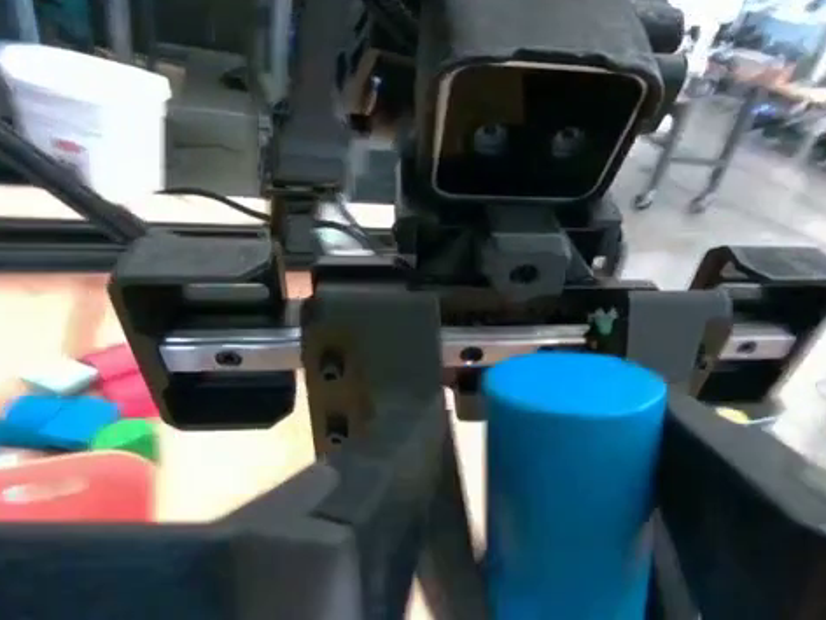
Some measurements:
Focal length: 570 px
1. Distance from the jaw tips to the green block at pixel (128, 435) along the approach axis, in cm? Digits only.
20.7
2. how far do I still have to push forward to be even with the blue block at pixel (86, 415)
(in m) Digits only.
0.221
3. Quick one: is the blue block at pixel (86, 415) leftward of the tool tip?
Yes.
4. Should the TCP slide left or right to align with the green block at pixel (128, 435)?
left
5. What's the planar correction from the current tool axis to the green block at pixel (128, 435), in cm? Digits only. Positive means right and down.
-23.6, 14.5
